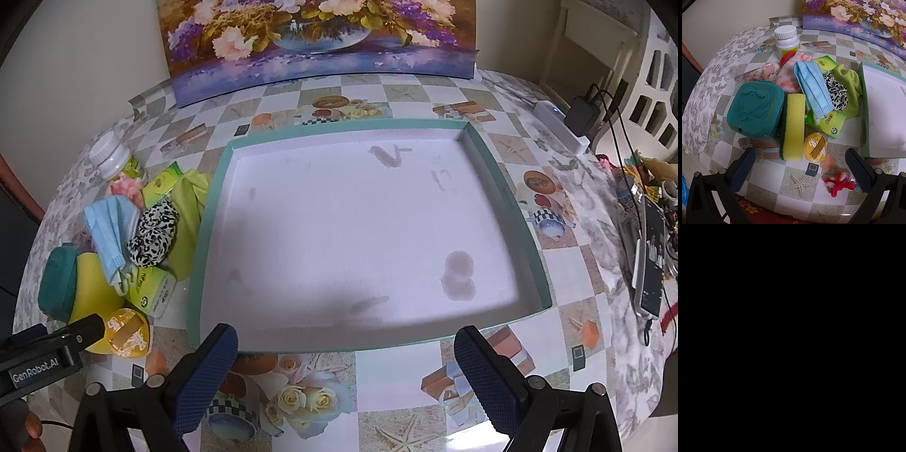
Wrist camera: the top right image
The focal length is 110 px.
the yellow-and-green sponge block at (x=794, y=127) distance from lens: 13 cm
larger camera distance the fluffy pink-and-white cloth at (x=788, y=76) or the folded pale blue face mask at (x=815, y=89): The fluffy pink-and-white cloth
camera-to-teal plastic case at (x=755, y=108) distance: 13 cm
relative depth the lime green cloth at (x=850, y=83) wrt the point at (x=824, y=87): 4 cm
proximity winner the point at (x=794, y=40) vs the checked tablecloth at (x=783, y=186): The checked tablecloth at (x=783, y=186)
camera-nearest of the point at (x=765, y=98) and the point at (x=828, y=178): The point at (x=765, y=98)
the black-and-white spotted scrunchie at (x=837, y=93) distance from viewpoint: 17 cm
